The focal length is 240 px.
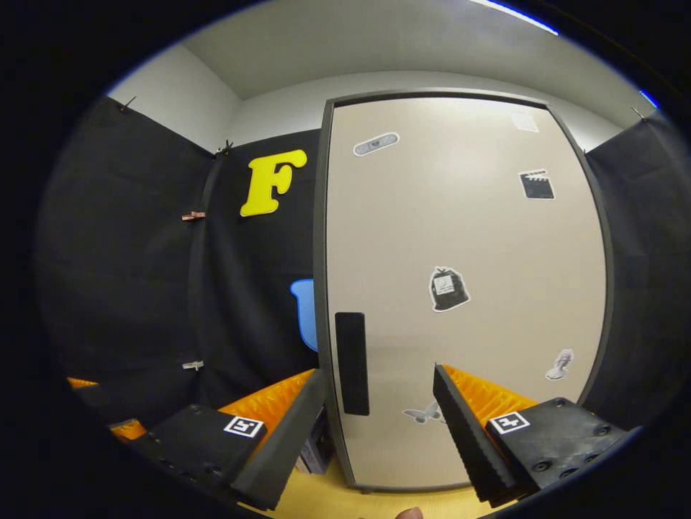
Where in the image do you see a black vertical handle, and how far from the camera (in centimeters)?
(353, 363), 25.2 centimeters

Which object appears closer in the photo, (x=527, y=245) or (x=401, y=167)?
(x=527, y=245)

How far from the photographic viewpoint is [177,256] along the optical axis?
2.338 feet

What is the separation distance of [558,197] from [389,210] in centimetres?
22.8

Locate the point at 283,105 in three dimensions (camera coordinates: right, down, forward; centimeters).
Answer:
(-37.4, -95.8, 97.7)

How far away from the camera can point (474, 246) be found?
22.4cm

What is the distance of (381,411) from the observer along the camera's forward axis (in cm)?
23.6

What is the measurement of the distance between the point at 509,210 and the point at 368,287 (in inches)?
7.77

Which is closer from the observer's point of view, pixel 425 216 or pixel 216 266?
pixel 425 216

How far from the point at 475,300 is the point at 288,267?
0.65 meters

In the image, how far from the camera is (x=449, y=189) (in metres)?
0.24

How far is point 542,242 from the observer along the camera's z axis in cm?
19.5

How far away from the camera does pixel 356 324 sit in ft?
0.84

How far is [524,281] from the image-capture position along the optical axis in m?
0.20

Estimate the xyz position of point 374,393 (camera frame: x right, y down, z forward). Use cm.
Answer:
(3.1, 18.8, 24.1)

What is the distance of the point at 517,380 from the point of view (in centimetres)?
18.5

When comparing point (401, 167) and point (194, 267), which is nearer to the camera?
point (401, 167)

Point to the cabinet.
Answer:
(466, 238)

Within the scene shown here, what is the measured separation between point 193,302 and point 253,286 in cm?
24.9
